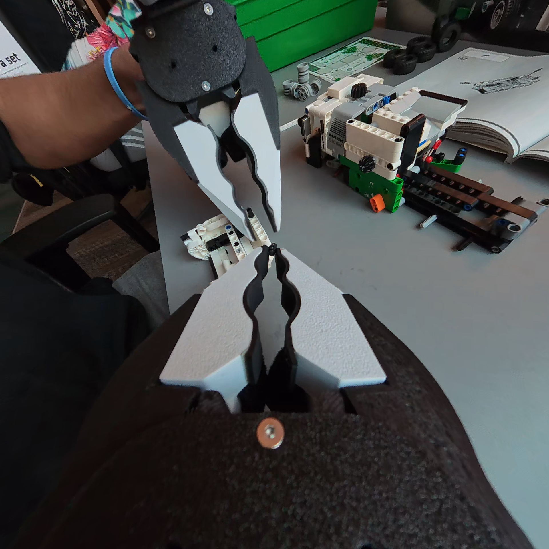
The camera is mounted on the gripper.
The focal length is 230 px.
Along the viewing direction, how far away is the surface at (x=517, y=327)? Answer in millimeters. 146mm
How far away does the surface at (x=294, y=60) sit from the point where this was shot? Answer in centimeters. 44.7cm
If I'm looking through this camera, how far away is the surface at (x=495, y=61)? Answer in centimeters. 29.6cm
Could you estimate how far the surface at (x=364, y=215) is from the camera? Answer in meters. 0.219m
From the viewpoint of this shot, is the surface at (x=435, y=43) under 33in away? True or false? true
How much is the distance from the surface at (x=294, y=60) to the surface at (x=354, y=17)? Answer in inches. 4.9in
